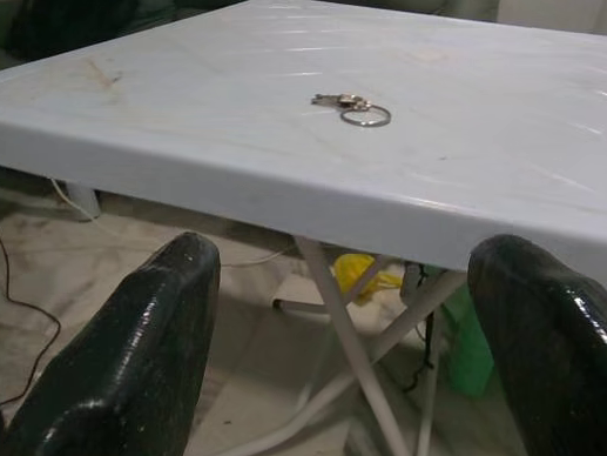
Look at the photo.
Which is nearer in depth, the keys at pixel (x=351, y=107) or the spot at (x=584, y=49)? The keys at pixel (x=351, y=107).
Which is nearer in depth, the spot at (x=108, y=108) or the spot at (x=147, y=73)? The spot at (x=108, y=108).
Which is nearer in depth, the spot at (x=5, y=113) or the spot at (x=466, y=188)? The spot at (x=466, y=188).
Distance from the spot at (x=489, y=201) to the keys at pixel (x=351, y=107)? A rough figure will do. About 15 centimeters.
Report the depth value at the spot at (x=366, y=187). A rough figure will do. About 28 centimeters.
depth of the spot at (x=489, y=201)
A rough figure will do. About 27 centimeters.
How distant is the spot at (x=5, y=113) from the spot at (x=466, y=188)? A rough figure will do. About 32 centimeters.
